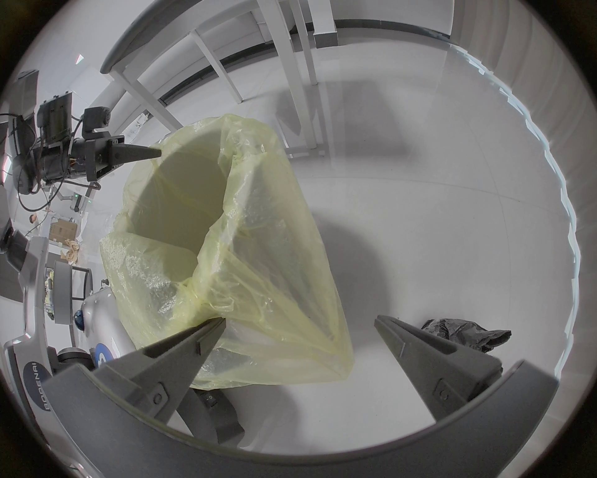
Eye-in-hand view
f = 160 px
Tell me how far into the scene the surface at (x=421, y=247) sits, measured from the camera. Use meters. Answer in JSON.
Answer: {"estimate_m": 0.274}
Pick the nearer of the surface at (x=362, y=136) and the surface at (x=374, y=208). Answer in JSON.
Answer: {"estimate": "surface at (x=374, y=208)"}
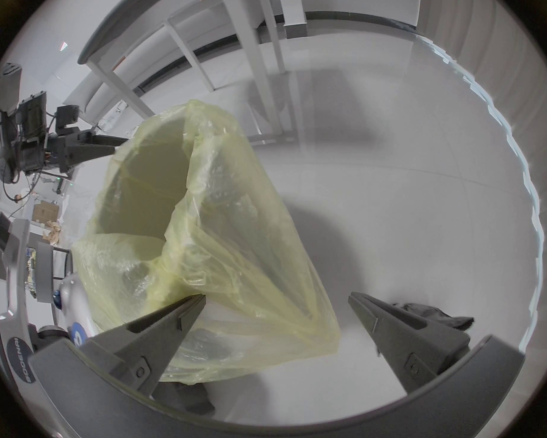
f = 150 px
Tell me how far into the scene the surface at (x=263, y=147) sits, measured from the camera. Use meters. Answer in JSON.
Answer: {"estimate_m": 0.393}
Pick the nearer of the surface at (x=268, y=114) and the surface at (x=407, y=271). Answer in JSON.
Answer: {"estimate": "surface at (x=407, y=271)"}
